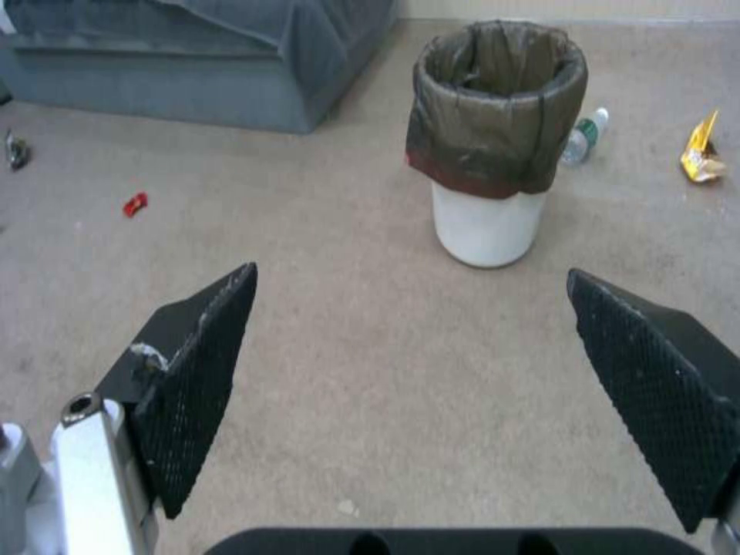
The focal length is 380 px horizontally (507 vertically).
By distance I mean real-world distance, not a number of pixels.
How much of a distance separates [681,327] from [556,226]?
729 mm

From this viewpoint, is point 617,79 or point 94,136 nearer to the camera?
point 617,79

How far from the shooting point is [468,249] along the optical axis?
68.8cm

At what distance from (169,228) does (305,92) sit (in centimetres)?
42.6

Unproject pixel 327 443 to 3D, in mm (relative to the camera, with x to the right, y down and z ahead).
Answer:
(-57, 172, 537)

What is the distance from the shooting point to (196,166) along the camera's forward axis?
41.56 inches

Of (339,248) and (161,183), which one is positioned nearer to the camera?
(339,248)

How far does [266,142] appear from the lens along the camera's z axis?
1.093m

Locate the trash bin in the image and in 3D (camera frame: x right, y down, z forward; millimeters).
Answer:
[491, 142], at (180, -152, 548)

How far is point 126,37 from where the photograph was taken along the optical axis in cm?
110.4

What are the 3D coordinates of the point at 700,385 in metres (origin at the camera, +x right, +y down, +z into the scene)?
(0.065, 0.015, 0.073)

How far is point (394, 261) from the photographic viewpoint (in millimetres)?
741

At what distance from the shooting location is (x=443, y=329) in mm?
630

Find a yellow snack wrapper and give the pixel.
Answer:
[701,149]

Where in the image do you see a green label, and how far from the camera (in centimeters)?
(583, 136), 82.6 centimeters

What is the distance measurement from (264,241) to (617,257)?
69.5 centimetres

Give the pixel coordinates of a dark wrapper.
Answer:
(15, 149)

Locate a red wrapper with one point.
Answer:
(135, 204)

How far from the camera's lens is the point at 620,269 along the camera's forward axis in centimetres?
65.9

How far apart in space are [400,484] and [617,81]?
3.536 feet

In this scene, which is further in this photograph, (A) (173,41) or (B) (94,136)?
(B) (94,136)

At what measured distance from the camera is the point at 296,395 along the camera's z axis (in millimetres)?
588
